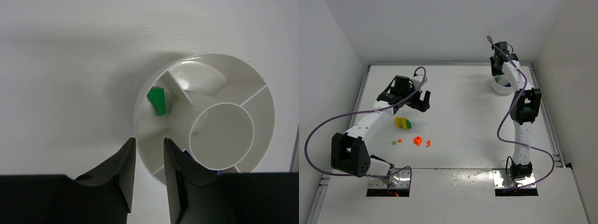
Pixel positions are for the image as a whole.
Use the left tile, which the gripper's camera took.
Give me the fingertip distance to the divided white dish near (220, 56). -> 107 millimeters, roughly.
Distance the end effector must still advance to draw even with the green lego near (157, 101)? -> 79 millimeters along the approach axis.
